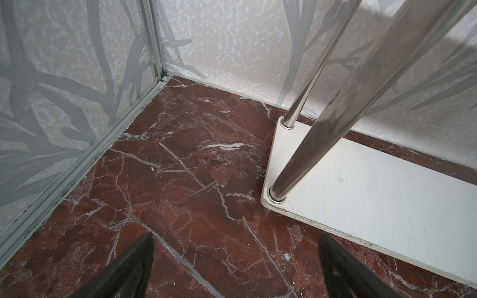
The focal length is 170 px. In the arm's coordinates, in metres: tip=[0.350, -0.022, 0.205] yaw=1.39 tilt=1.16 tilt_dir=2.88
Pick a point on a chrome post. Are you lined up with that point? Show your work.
Chrome post: pixel (423, 20)
Going straight down, the gripper lands at: (210, 276)
Offset right in the picture ≈ 0.076 m
Offset up in the picture ≈ 0.076 m
Picture right, in the arm's axes = (cos(yaw), sin(yaw)) = (cos(1.39), sin(1.39)) = (0.180, 0.984)
Picture up, in the arm's axes = (-sin(yaw), cos(yaw)) = (-0.984, 0.180)
Move = offset right × picture right + offset up × picture up = 0.076 × (0.180, 0.984) + 0.076 × (-0.984, 0.180) = (-0.061, 0.088) m
New position = tip + move = (0.350, -0.022) + (-0.061, 0.088) = (0.289, 0.066) m
Distance to move = √((-0.061)² + 0.088²) = 0.107 m
Lined up (within 0.02 m)? 0.107 ≥ 0.02, so no
